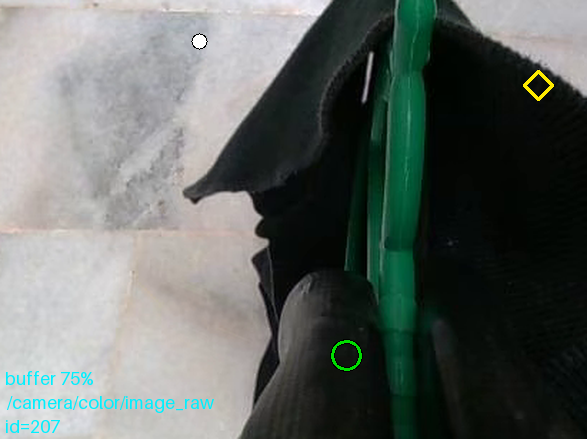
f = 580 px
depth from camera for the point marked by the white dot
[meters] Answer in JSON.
{"value_m": 0.664}

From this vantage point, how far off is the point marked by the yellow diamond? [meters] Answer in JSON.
{"value_m": 0.078}

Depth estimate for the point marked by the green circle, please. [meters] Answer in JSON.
{"value_m": 0.064}

